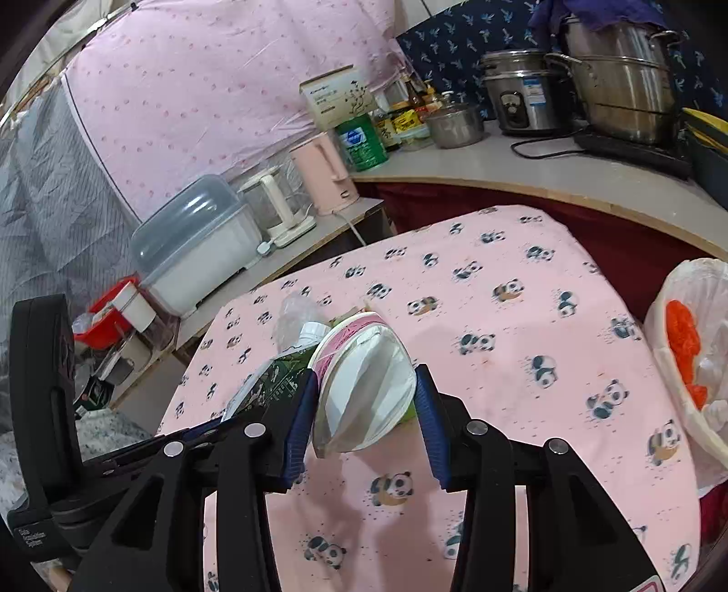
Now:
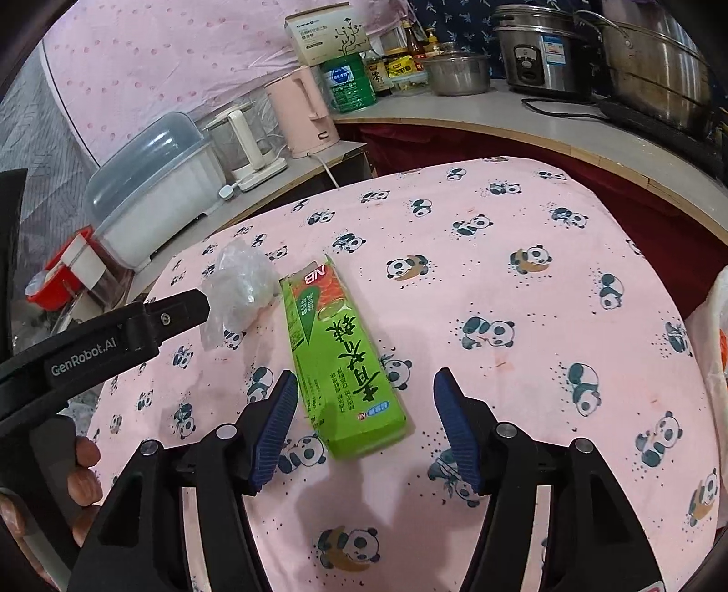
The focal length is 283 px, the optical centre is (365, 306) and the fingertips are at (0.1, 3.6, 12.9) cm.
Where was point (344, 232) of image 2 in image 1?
[374, 283]
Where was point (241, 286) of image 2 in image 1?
[303, 327]
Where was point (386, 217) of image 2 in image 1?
[405, 269]
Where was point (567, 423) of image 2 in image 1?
[531, 393]
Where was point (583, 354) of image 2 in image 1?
[544, 349]
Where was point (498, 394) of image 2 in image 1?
[483, 380]
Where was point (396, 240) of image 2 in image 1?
[413, 287]
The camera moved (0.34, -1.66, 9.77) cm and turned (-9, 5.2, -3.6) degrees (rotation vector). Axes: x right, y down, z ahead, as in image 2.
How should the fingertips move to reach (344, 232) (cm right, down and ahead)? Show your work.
In image 1: (374, 283)
Lens distortion: small
With the camera's turn undone = (374, 283) rotated by (9, -5.2, 3.6) degrees = (351, 237)
Shift in x = 351 - 344 = 7 px, too small to triangulate
Depth by eye ≈ 29.6 cm
Right of the camera ≈ -2.3 cm
Down from the camera ≈ -7.9 cm
Offset = (right, down, depth) - fingertips = (-2.3, -7.9, 29.6) - (0.1, 3.6, 12.9) = (-2.4, -11.5, 16.7) cm
Would the fingertips close on that exact spot? no
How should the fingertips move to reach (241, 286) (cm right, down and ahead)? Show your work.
In image 1: (303, 327)
Lens distortion: too large to triangulate
Depth by eye ≈ 23.0 cm
Right of the camera ≈ -10.9 cm
Down from the camera ≈ -1.8 cm
Offset = (right, down, depth) - fingertips = (-10.9, -1.8, 23.0) - (0.1, 3.6, 12.9) = (-11.0, -5.4, 10.1) cm
Would the fingertips close on that exact spot? no
